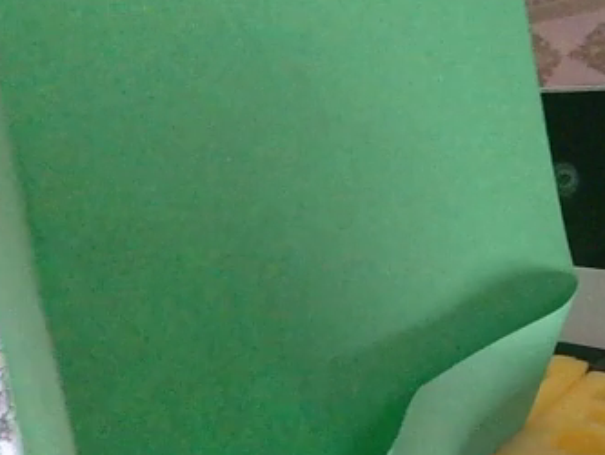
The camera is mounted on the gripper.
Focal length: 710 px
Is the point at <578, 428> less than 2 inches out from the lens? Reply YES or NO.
NO
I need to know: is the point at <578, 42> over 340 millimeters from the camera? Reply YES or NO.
YES
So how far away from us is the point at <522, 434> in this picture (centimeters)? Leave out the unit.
11.3
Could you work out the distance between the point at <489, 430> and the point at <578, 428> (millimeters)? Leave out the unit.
15
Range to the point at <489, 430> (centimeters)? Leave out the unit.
11.1
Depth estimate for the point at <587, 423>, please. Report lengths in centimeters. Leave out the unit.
11.4
